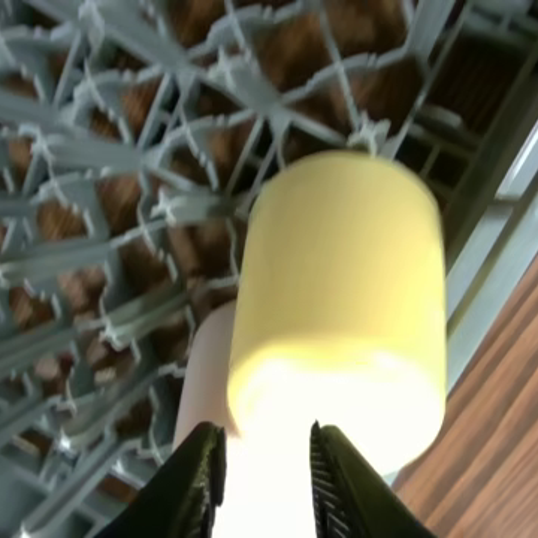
Tell me the gap between the fingertips and the yellow cup. I need it in cm. Roughly is fine. Don't use digits. five centimetres
